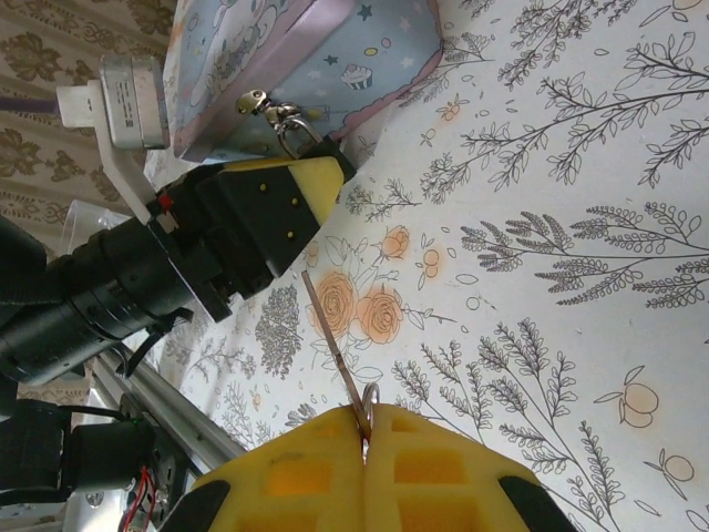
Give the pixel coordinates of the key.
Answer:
[330, 334]

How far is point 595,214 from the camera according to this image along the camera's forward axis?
15.3cm

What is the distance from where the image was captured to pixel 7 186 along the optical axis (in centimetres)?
60.3

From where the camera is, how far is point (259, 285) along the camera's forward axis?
0.23 m

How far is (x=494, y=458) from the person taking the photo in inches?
2.69

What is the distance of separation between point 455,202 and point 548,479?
0.12 m

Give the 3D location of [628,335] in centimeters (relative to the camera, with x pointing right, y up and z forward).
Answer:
(8.8, -2.3, 13.9)

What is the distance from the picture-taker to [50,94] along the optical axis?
629 mm

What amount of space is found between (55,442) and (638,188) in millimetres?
458

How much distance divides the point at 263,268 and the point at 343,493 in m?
0.17

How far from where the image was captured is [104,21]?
666 mm

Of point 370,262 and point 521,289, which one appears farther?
point 370,262

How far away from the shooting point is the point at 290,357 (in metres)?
0.28

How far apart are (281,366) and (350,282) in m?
0.08

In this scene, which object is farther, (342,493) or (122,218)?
(122,218)

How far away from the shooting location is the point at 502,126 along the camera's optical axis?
188mm

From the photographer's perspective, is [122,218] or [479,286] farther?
[122,218]

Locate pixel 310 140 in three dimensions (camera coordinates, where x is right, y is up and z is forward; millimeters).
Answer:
(-27, 71, 245)
